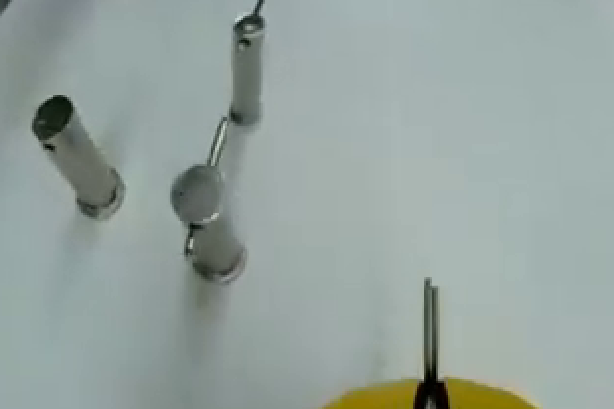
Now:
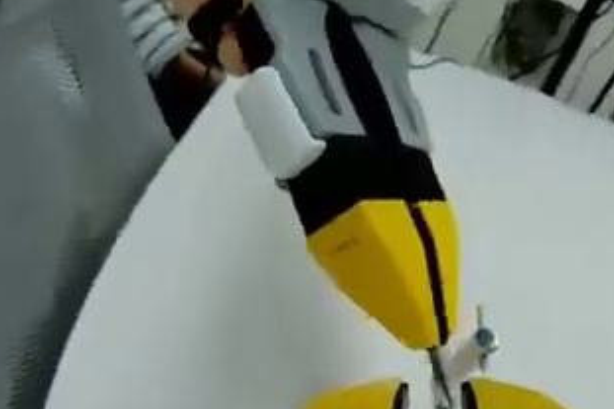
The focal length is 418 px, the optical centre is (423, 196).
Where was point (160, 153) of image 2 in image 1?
out of view
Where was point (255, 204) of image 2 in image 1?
out of view
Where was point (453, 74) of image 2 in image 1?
out of view
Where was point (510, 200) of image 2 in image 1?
out of view
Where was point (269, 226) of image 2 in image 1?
out of view
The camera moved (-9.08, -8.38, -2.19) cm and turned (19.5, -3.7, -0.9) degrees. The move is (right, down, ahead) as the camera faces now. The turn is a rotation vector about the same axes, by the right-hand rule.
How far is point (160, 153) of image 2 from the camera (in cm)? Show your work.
In image 1: out of view, so can't triangulate
Depth by eye ≈ 28.0 cm
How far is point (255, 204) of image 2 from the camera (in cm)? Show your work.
In image 1: out of view, so can't triangulate
Depth by eye ≈ 27.9 cm
